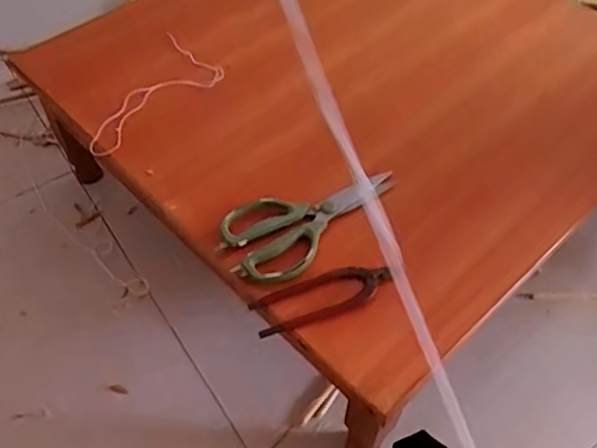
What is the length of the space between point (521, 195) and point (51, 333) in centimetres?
67.3

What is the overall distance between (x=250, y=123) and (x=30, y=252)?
48.4cm

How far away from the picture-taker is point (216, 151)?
0.72 meters

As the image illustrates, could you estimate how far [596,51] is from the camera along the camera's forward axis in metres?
0.82

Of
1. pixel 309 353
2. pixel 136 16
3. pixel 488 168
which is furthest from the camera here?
pixel 136 16

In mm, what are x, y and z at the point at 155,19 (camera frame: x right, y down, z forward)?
(-219, -312, 923)

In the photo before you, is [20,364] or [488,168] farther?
[20,364]

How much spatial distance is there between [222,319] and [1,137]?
662 mm

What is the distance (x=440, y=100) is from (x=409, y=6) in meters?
0.23

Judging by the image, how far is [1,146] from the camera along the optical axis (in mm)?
1203

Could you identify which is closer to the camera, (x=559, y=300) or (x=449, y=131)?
(x=449, y=131)

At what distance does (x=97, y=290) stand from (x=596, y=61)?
0.78m

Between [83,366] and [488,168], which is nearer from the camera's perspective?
[488,168]

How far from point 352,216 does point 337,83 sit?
0.21 metres

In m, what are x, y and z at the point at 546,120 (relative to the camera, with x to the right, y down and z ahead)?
(0.312, -0.131, 0.761)

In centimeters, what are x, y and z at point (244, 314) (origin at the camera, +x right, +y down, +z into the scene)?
(-7.4, 12.6, 83.6)

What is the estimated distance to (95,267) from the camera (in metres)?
0.97

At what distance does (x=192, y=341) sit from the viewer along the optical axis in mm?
838

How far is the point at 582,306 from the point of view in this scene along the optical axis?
0.87m

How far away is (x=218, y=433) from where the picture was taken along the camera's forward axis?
2.553 ft

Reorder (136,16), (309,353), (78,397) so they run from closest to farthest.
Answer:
(309,353) < (78,397) < (136,16)

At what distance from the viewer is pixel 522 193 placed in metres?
0.70

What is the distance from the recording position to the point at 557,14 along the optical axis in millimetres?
891
